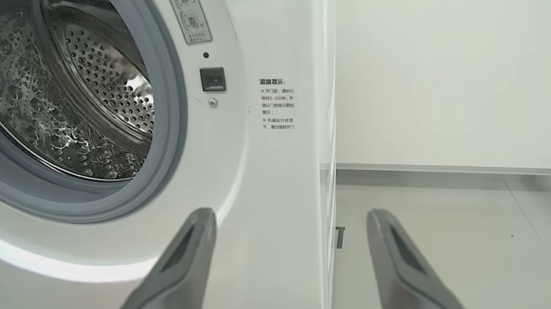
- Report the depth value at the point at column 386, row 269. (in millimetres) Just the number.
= 86
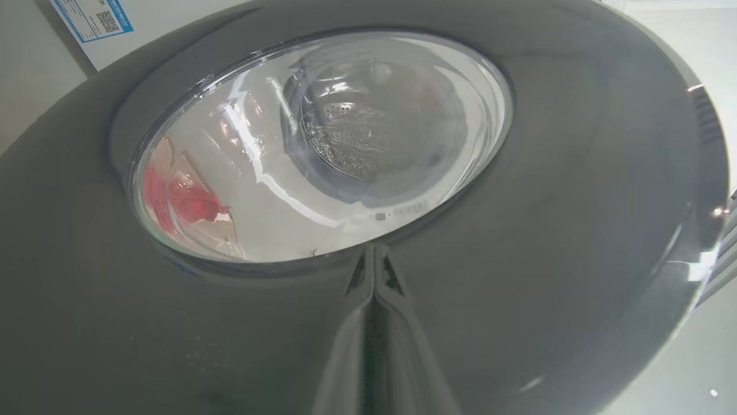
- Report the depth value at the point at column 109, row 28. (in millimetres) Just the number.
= 354
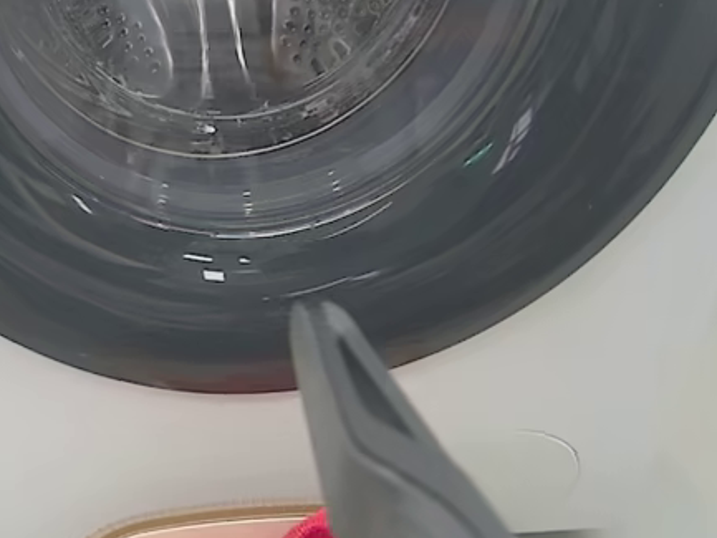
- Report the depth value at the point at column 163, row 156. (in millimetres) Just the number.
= 472
